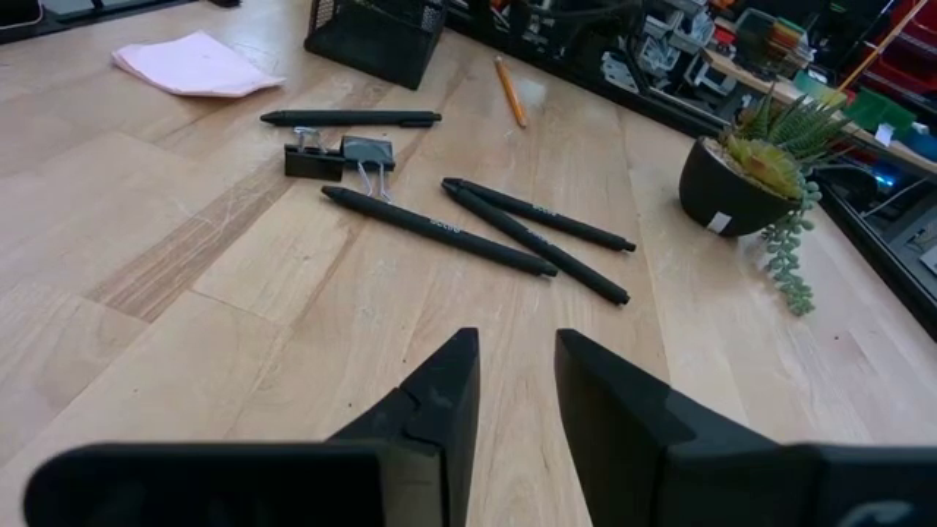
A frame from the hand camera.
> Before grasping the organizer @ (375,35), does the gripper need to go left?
yes
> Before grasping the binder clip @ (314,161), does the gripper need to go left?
yes
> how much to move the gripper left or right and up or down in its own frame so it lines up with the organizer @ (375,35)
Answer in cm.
left 10.4, up 10.4
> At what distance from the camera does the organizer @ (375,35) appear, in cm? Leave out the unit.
45.7
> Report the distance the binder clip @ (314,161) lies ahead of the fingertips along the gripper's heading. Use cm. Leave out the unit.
18.2
